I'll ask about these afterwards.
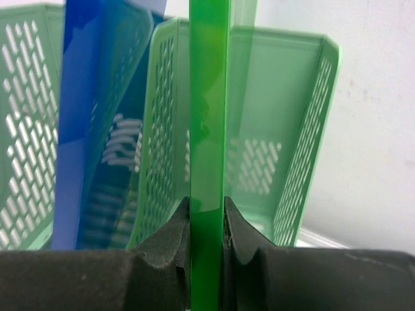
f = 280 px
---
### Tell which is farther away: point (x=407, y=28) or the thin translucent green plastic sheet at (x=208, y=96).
That would be point (x=407, y=28).

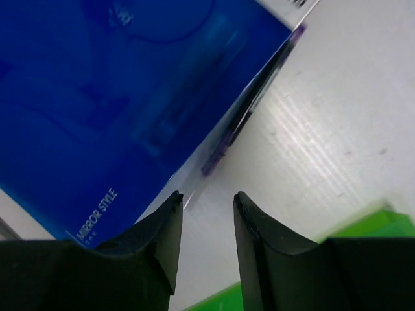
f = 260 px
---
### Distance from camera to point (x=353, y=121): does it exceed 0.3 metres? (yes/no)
no

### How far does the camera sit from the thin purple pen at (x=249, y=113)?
0.169 metres from the camera.

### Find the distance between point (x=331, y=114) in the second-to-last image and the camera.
I'd estimate 0.371 metres.

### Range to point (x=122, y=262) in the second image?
Point (x=122, y=262) in the second image sits about 0.049 metres away.

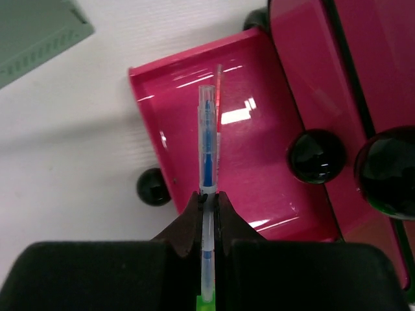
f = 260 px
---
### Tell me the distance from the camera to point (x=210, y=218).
Roughly 0.116 metres.

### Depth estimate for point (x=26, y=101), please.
Approximately 0.201 metres.

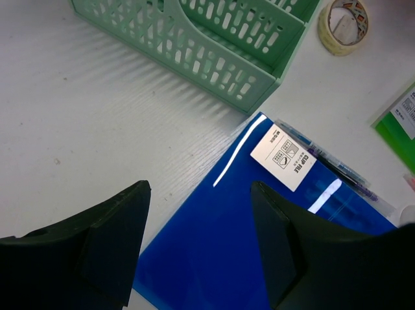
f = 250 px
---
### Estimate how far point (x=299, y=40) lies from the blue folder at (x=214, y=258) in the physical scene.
Looks like 0.245 metres.

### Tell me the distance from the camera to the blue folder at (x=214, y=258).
0.274 metres.

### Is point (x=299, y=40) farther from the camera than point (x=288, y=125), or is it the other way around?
Point (x=288, y=125) is more distant.

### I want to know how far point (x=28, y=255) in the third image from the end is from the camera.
Approximately 0.033 metres.

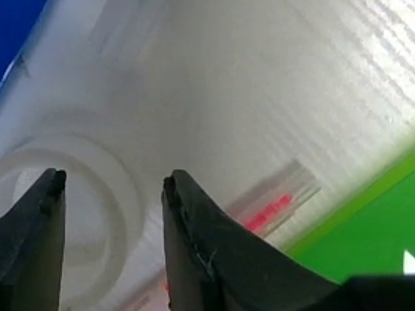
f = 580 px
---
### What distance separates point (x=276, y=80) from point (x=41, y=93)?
Close to 0.069 metres.

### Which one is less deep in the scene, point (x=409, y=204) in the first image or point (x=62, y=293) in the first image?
point (x=62, y=293) in the first image

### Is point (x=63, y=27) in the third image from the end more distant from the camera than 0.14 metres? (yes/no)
yes

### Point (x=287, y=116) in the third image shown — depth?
Approximately 0.225 metres.

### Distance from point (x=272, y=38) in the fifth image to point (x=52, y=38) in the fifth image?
My estimate is 0.063 metres.

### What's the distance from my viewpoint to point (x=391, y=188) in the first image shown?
I'd say 0.375 metres.

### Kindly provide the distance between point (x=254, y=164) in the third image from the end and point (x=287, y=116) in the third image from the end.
They're about 0.051 metres apart.

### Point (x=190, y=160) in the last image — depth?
It's about 0.170 metres away.

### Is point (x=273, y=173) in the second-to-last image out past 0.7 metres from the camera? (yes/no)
no

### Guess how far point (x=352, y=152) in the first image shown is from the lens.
It's roughly 0.379 metres from the lens.

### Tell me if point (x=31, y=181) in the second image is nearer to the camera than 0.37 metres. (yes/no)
yes

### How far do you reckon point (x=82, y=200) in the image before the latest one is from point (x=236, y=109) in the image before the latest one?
Around 0.206 metres.

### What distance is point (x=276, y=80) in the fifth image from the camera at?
Close to 0.161 metres.

